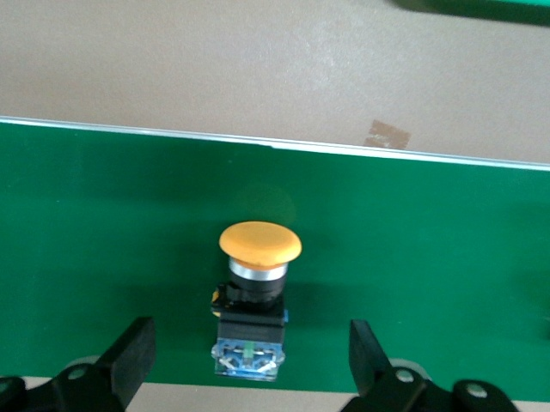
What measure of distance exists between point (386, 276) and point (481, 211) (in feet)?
0.201

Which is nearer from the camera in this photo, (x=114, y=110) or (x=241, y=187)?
(x=241, y=187)

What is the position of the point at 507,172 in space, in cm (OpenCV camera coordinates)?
(11.9, -1.8, 17.1)

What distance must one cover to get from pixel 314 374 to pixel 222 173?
13.4 centimetres

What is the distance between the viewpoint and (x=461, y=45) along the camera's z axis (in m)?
0.216

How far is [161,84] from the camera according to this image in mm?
219

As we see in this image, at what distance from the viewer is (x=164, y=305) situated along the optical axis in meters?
0.187

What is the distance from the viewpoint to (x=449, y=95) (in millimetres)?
225

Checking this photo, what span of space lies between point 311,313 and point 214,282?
58mm

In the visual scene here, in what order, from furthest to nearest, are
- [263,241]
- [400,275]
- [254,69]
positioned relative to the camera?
1. [254,69]
2. [400,275]
3. [263,241]

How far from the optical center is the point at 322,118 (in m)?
0.227

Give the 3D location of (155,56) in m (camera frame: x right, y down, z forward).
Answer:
(-0.079, -0.098, 0.213)

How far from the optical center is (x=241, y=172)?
16.7cm

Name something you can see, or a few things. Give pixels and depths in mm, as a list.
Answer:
- yellow-capped button [259,243]: 159 mm

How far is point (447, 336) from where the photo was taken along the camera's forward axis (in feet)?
0.647

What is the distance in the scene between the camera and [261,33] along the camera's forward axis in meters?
0.211

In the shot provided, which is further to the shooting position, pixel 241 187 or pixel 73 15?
pixel 73 15

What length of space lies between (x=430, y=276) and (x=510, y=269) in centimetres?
4.6
